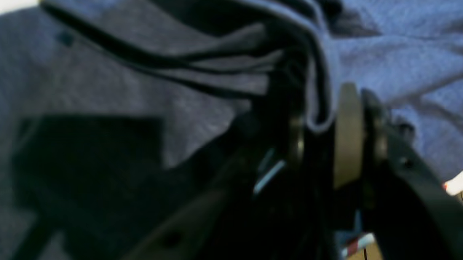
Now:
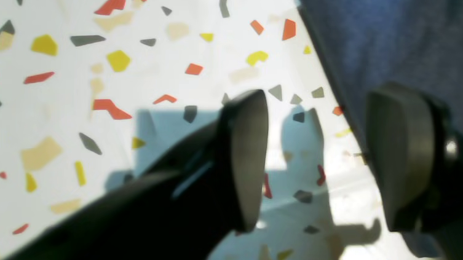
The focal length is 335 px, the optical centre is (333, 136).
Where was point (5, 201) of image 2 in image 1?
out of view
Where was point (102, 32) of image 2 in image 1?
out of view
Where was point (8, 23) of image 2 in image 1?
out of view
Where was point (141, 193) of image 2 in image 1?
on the gripper
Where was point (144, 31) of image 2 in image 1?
out of view
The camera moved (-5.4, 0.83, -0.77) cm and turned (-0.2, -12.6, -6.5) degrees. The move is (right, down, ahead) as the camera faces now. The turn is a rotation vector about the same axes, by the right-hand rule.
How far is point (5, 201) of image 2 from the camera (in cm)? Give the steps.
Same point in image 1: out of view, so can't triangulate
Estimated depth ≈ 16.6 cm
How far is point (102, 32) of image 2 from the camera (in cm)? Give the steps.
Same point in image 1: out of view, so can't triangulate
Estimated depth ≈ 18.4 cm
